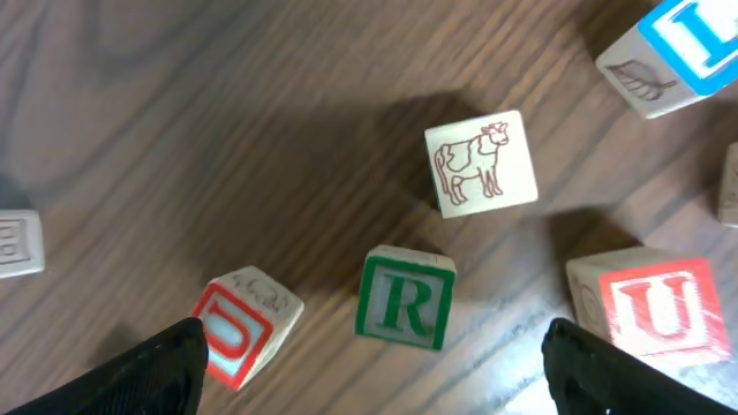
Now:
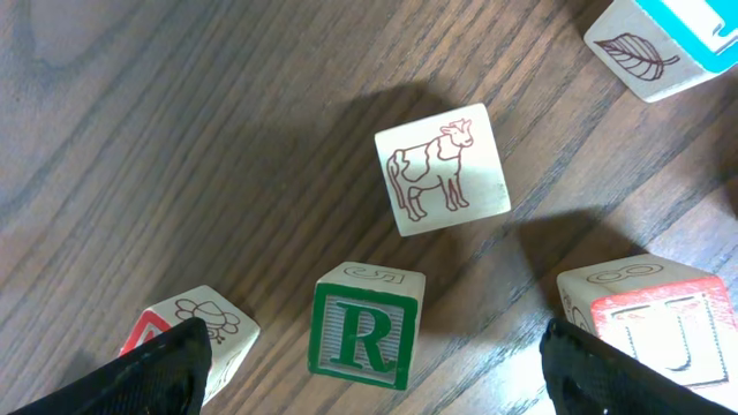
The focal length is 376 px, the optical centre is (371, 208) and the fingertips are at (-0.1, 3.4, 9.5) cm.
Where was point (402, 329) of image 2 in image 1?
[441, 299]
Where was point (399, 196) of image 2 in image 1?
[444, 183]
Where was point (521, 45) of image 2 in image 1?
[543, 65]
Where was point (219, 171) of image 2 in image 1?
[268, 160]
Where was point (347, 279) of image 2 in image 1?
[393, 253]
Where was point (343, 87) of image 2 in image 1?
[386, 90]
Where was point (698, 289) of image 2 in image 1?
[687, 269]
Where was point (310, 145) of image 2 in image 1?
[355, 140]
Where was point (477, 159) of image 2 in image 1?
[511, 156]
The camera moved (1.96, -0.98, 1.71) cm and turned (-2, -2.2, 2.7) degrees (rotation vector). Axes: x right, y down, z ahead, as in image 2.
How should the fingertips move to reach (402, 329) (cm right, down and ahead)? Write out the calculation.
Match in image 1: (441, 299)
Lens distortion: small
Without the rotation = (441, 299) rotated by (2, 2.2, -2.7) degrees = (459, 282)
Shift in x = 459 − 402 = 57 px
Pixels from centre = 459 − 371 = 88 px
Depth = (focal length × move right − pixels from centre × move ahead) ÷ shift = (376 × 1.96 − 88 × 1.71) ÷ 57 = (736.96 − 150.48) ÷ 57 = 586.48 ÷ 57 = 10.3 cm
Right of the camera = (x − centre x) × depth ÷ focal length = (402 − 371) × 10.3 ÷ 376 = 0.8 cm
Down from the camera = (y − centre y) × depth ÷ focal length = (329 − 208) × 10.3 ÷ 376 = 3.3 cm
Offset = (right, down, depth) − fingertips = (0.8, 3.3, 10.3) − (-0.1, 3.4, 9.5) = (0.9, -0.1, 0.8) cm
Between the fingers? maybe
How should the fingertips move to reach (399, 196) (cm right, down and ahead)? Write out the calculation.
Match in image 1: (444, 183)
Lens distortion: small
Without the rotation = (444, 183) rotated by (2, 2.2, -2.7) degrees = (458, 166)
Shift in x = 458 − 399 = 59 px
Pixels from centre = 458 − 371 = 87 px
Depth = (focal length × move right − pixels from centre × move ahead) ÷ shift = (376 × 1.96 − 87 × 1.71) ÷ 59 = (736.96 − 148.77) ÷ 59 = 588.19 ÷ 59 = 10.0 cm
Right of the camera = (x − centre x) × depth ÷ focal length = (399 − 371) × 10.0 ÷ 376 = 0.7 cm
Down from the camera = (y − centre y) × depth ÷ focal length = (196 − 208) × 10.0 ÷ 376 = -0.3 cm
Offset = (right, down, depth) − fingertips = (0.7, -0.3, 10.0) − (-0.1, 3.4, 9.5) = (0.8, -3.7, 0.5) cm
Between the fingers? no
